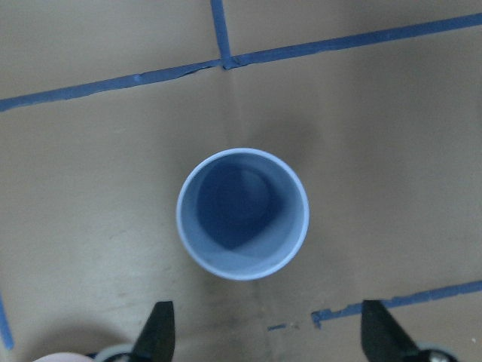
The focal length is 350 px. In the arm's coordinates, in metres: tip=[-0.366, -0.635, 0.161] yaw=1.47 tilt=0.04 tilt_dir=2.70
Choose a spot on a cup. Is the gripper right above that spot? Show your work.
Cup: at (243, 210)
Where the gripper would land: (263, 276)
Error right in the image ≈ -0.010 m
Error up in the image ≈ 0.023 m
Image right, in the arm's axes = (cos(yaw), sin(yaw)) = (cos(1.47), sin(1.47)) = (0.101, 0.995)
Image up, in the arm's axes = (-sin(yaw), cos(yaw)) = (-0.995, 0.101)
Move = error right * image right + error up * image up = -0.010 * (0.101, 0.995) + 0.023 * (-0.995, 0.101) = (-0.024, -0.008) m
New position = tip + move = (-0.366, -0.635) + (-0.024, -0.008) = (-0.390, -0.643) m
Length of the move = sqrt((-0.024)^2 + (-0.008)^2) = 0.025 m
Lined up (within 0.02 m)? 0.025 >= 0.02, so no
